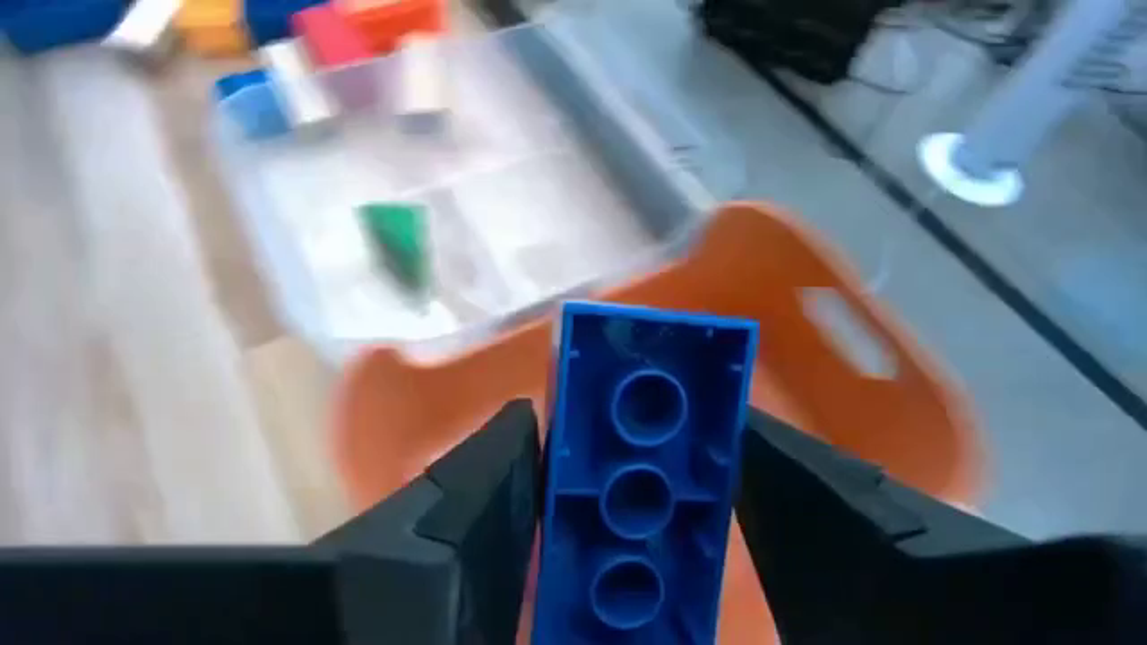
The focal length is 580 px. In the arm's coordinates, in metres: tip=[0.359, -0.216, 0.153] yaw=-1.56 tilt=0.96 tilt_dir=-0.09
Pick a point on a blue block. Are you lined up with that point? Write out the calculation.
Blue block: pixel (655, 366)
Going straight down, the gripper lands at: (636, 424)
Gap right in the picture ≈ -0.001 m
Gap up in the picture ≈ 0.001 m
Picture right, in the arm's axes = (cos(yaw), sin(yaw)) = (cos(-1.56), sin(-1.56)) = (0.011, -1.000)
Picture up, in the arm's axes = (-sin(yaw), cos(yaw)) = (1.000, 0.011)
Move = gap right * picture right + gap up * picture up = -0.001 * (0.011, -1.000) + 0.001 * (1.000, 0.011) = (0.001, 0.001) m
Target = tip + move = (0.359, -0.216) + (0.001, 0.001) = (0.360, -0.215) m
Length of the move = sqrt(0.001^2 + 0.001^2) = 0.001 m
Lined up (within 0.02 m)? 0.001 < 0.02, so yes
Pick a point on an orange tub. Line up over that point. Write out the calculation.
Orange tub: pixel (413, 405)
Going straight down, the gripper lands at: (636, 424)
Gap right in the picture ≈ -0.060 m
Gap up in the picture ≈ 0.055 m
Picture right, in the arm's axes = (cos(yaw), sin(yaw)) = (cos(-1.56), sin(-1.56)) = (0.011, -1.000)
Picture up, in the arm's axes = (-sin(yaw), cos(yaw)) = (1.000, 0.011)
Move = gap right * picture right + gap up * picture up = -0.060 * (0.011, -1.000) + 0.055 * (1.000, 0.011) = (0.054, 0.061) m
Target = tip + move = (0.359, -0.216) + (0.054, 0.061) = (0.413, -0.155) m
Length of the move = sqrt(0.054^2 + 0.061^2) = 0.081 m
Lined up to begin with (within 0.02 m)? 0.081 >= 0.02, so no
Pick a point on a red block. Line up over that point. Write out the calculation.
Red block: pixel (332, 38)
Going straight down, the gripper lands at: (636, 424)
Gap right in the picture ≈ -0.146 m
Gap up in the picture ≈ 0.290 m
Picture right, in the arm's axes = (cos(yaw), sin(yaw)) = (cos(-1.56), sin(-1.56)) = (0.011, -1.000)
Picture up, in the arm's axes = (-sin(yaw), cos(yaw)) = (1.000, 0.011)
Move = gap right * picture right + gap up * picture up = -0.146 * (0.011, -1.000) + 0.290 * (1.000, 0.011) = (0.288, 0.149) m
Target = tip + move = (0.359, -0.216) + (0.288, 0.149) = (0.647, -0.067) m
Length of the move = sqrt(0.288^2 + 0.149^2) = 0.324 m
Lined up to begin with (within 0.02 m)? 0.324 >= 0.02, so no
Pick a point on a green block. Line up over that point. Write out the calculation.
Green block: pixel (391, 221)
Going straight down, the gripper lands at: (636, 424)
Gap right in the picture ≈ -0.086 m
Gap up in the picture ≈ 0.150 m
Picture right, in the arm's axes = (cos(yaw), sin(yaw)) = (cos(-1.56), sin(-1.56)) = (0.011, -1.000)
Picture up, in the arm's axes = (-sin(yaw), cos(yaw)) = (1.000, 0.011)
Move = gap right * picture right + gap up * picture up = -0.086 * (0.011, -1.000) + 0.150 * (1.000, 0.011) = (0.149, 0.088) m
Target = tip + move = (0.359, -0.216) + (0.149, 0.088) = (0.508, -0.128) m
Length of the move = sqrt(0.149^2 + 0.088^2) = 0.173 m
Lined up to begin with (within 0.02 m)? 0.173 >= 0.02, so no
